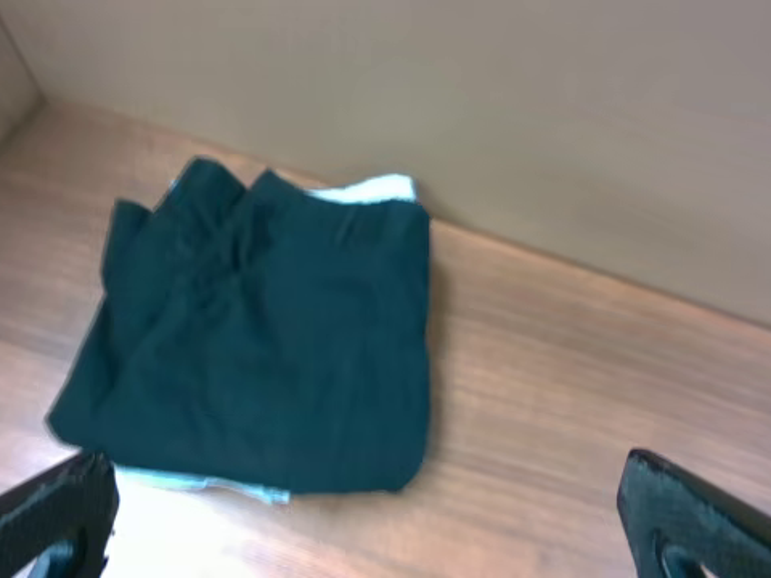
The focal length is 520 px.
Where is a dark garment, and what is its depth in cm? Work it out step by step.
Pixel: (248, 379)
Opposite edges: (104, 301), (426, 361)
Span in the image = sqrt((426 - 104)**2 + (361 - 301)**2) = 328 px
True span ~ 27.0 cm
Distance = focal length * true span / span in the image = 520 * 27.0 / 328 = 42.8 cm
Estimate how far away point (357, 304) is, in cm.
42.4
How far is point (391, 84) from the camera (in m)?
0.424
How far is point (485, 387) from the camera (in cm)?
47.9
